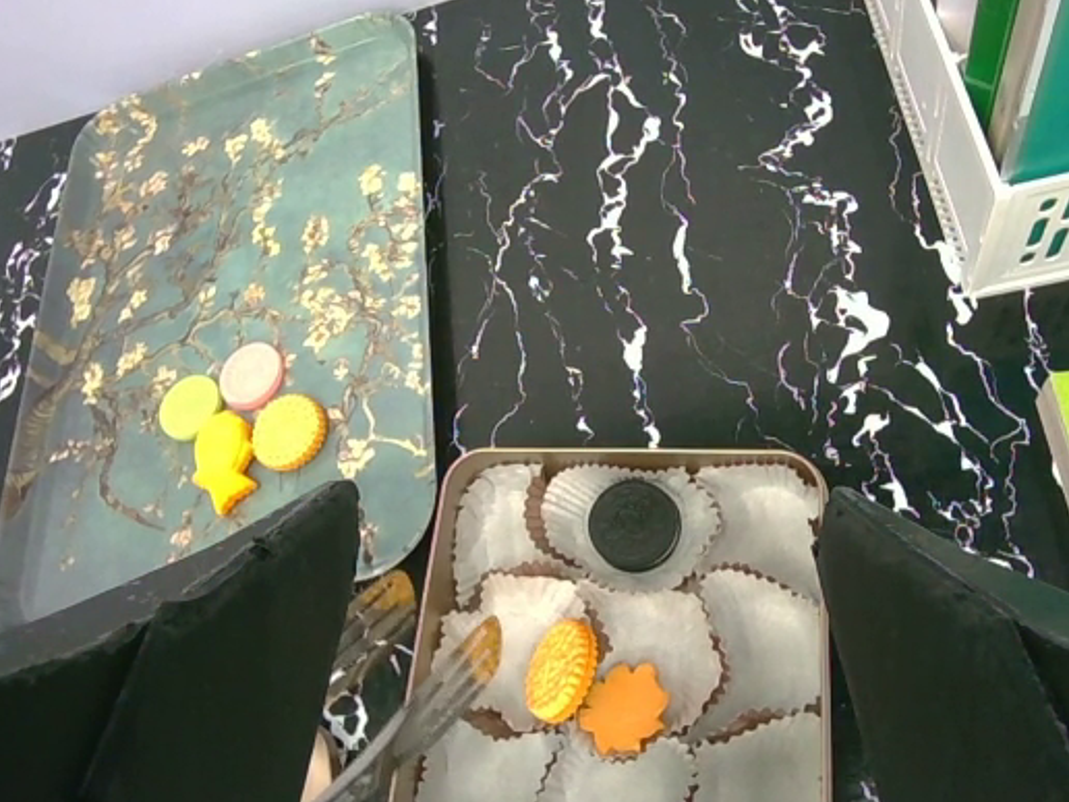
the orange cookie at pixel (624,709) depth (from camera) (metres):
0.369
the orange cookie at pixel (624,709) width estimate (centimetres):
3.8
